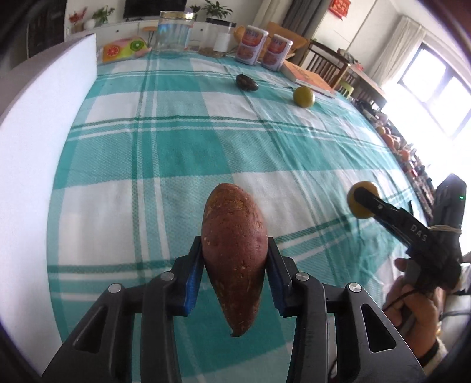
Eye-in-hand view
the sweet potato aperture needed (cm): 3.4
depth to the sweet potato (cm): 9.2
the orange book/the yellow-green round fruit at pixel column 303, row 96 farther from lens: orange book
